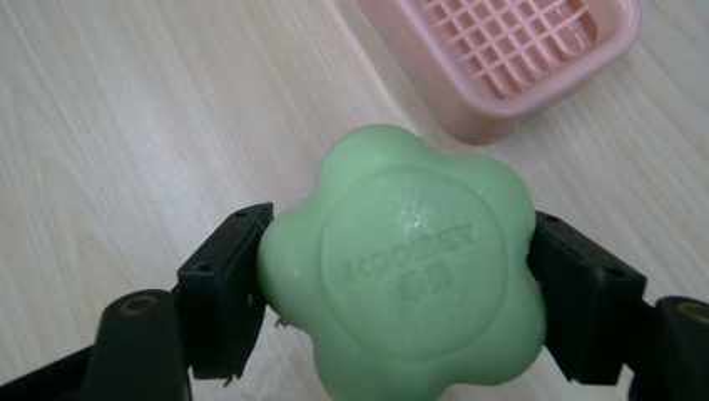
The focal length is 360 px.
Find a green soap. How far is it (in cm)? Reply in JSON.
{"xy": [395, 274], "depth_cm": 6.7}
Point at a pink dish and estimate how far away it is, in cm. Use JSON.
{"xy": [494, 55], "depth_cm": 17.1}
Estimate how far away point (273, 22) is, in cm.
18.2
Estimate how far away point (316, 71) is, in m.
0.18
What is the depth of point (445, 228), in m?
0.07
